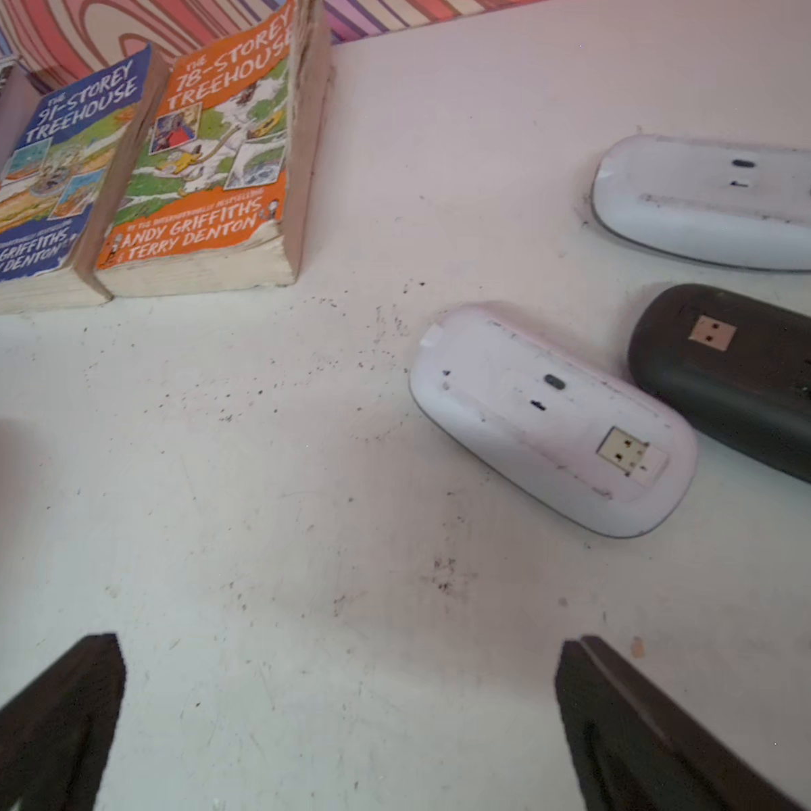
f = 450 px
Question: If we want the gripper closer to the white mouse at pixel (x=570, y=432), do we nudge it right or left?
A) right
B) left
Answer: A)

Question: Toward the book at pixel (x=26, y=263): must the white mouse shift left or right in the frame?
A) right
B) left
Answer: B)

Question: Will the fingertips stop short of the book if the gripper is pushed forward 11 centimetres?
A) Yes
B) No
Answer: A)

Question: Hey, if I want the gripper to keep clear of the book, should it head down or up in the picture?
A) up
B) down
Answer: B)

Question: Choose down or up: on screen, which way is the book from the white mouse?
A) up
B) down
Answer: A)

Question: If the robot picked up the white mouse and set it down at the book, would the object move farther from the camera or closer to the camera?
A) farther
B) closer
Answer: A)

